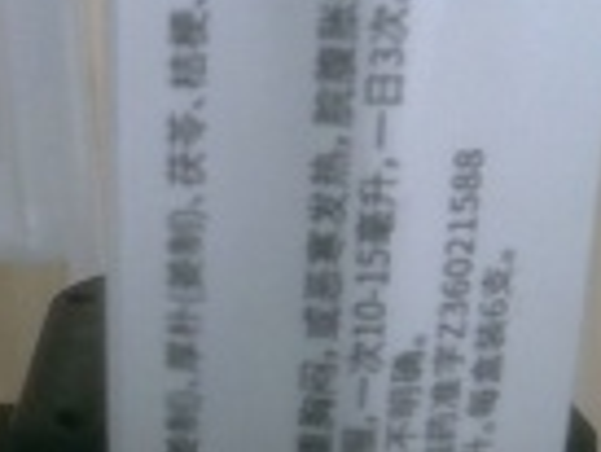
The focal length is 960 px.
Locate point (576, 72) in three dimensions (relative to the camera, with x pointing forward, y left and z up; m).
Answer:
(0.062, -0.017, 0.009)

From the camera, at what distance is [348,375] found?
62mm

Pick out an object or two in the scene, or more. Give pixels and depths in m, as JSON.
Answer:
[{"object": "carton", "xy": [361, 155], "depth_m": 0.059}]

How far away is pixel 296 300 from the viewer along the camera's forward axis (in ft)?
0.199

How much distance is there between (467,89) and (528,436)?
0.082 ft

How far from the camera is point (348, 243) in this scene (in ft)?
0.196

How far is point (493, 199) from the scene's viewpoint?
2.45 inches

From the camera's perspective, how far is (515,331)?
0.214 feet

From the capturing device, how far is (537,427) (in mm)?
68

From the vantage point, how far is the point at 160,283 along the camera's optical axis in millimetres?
61

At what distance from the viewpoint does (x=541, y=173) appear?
0.206 feet

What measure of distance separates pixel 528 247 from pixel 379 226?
0.011 m

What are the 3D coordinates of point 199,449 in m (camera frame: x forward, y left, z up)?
(0.063, 0.007, -0.015)
